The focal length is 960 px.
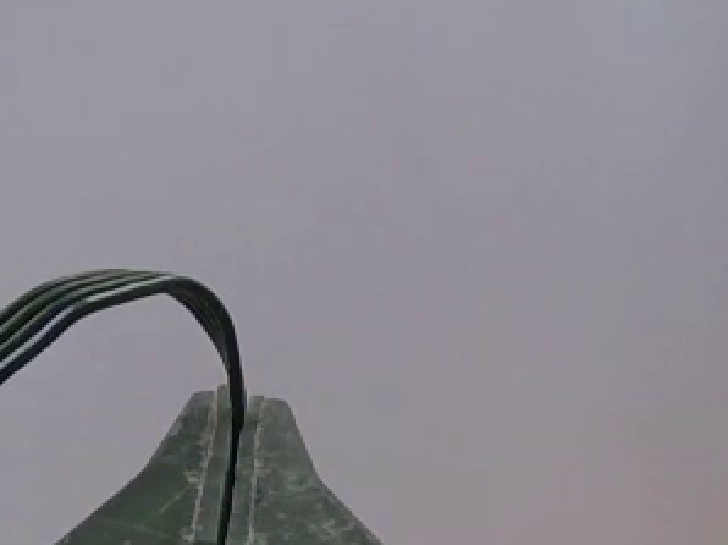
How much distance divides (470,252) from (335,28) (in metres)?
0.188

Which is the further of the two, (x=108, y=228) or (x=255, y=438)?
(x=108, y=228)

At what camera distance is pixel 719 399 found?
81.2 cm

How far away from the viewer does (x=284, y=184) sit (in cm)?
65.1

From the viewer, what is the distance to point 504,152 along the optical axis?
2.361 ft

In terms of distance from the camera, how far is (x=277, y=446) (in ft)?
0.380

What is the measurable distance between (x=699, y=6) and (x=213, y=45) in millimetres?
402

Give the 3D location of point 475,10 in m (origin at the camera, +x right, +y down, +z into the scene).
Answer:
(0.079, -0.188, 0.704)

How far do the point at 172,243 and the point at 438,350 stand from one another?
0.698 ft

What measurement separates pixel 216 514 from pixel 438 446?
0.627 m

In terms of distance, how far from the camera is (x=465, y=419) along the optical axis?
0.717 m

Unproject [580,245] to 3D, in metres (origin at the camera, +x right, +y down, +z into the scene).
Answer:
(0.164, -0.020, 0.751)

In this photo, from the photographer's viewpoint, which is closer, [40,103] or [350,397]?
[40,103]

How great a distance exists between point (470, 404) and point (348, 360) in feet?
0.347

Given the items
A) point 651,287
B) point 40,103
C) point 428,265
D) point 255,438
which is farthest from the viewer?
point 651,287

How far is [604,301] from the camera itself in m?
0.763

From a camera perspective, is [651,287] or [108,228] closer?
[108,228]

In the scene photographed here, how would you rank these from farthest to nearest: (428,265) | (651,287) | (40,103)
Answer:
1. (651,287)
2. (428,265)
3. (40,103)

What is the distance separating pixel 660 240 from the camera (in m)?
0.782

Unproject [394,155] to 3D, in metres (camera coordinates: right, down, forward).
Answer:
(0.020, -0.082, 0.684)

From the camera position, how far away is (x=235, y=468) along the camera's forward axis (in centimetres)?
10.7

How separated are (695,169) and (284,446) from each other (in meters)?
0.736

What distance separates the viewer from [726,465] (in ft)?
2.681
